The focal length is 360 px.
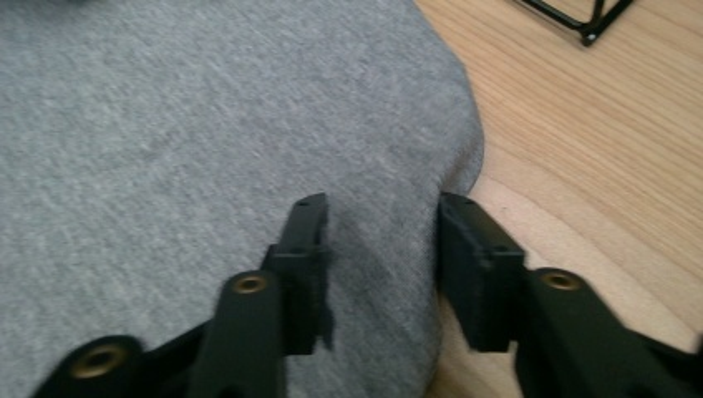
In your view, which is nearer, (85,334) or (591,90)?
(85,334)

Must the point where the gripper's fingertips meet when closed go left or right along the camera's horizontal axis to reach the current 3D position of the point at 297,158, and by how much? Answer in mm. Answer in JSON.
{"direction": "left", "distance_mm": 24}

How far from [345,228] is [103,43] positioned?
0.12m

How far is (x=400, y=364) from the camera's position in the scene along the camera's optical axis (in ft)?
0.27

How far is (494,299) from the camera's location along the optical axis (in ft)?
0.23

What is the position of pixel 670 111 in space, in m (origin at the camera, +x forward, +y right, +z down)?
(0.125, 0.112, -0.030)

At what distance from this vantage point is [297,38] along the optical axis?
129 mm

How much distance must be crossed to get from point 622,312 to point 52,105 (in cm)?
19.0

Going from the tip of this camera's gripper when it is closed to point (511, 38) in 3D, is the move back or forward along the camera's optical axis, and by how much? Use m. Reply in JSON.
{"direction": "forward", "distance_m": 0.027}

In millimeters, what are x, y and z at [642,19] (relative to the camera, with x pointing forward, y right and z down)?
(139, 114, -70)

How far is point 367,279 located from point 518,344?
0.04 meters

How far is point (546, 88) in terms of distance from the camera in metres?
0.13

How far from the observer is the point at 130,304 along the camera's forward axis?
9.1 cm

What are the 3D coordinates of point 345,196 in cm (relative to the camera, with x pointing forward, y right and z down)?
(9.7, -0.1, -0.1)

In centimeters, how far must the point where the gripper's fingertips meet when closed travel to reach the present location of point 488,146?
4.6

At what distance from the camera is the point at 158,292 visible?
0.09 meters

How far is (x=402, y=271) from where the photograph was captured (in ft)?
0.28

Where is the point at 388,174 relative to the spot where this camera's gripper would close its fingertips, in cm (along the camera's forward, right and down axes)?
(-1.5, 0.1, -1.3)

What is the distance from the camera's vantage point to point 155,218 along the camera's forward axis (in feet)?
0.33

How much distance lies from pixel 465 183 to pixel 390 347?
0.05 m

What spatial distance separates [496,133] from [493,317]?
0.07 metres

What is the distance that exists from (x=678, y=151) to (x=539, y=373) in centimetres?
10.8

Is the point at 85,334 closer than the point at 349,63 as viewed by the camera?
Yes

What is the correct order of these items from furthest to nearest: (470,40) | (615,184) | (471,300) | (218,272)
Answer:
(470,40) > (615,184) > (218,272) > (471,300)

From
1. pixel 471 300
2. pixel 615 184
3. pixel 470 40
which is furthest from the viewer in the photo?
pixel 470 40

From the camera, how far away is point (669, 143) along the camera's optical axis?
4.76 inches
